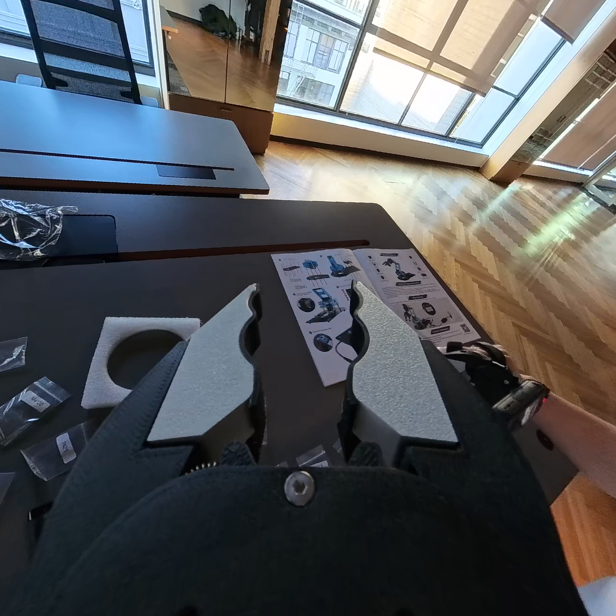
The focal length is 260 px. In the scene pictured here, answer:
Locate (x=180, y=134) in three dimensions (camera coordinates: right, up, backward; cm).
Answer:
(-70.5, 96.1, -143.3)

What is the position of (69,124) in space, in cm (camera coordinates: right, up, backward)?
(-109.9, 84.9, -119.3)

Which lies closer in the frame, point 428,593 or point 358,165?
point 428,593

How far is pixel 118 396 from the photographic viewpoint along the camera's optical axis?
30.0cm

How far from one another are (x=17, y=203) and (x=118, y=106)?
4.878ft

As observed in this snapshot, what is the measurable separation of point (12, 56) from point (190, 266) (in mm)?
3089

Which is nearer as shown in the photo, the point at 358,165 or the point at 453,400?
the point at 453,400

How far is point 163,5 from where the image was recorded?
1817 millimetres

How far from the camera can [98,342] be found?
32.6cm

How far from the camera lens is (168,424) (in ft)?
0.215

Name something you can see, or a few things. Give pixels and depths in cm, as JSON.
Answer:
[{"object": "open illustrated booklet", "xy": [400, 283], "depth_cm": 60.7}, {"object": "chair", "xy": [80, 50], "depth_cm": 147.8}, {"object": "dark table", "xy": [166, 293], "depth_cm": 40.8}]

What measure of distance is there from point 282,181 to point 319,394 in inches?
109.84

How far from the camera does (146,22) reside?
7.437 feet

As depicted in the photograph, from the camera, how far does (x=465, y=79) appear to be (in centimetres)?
384.2

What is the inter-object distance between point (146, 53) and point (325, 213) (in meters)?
3.157

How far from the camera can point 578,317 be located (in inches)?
119.26

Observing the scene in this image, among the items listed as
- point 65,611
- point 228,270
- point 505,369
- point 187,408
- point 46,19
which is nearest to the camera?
point 65,611

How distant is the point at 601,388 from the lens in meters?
2.363
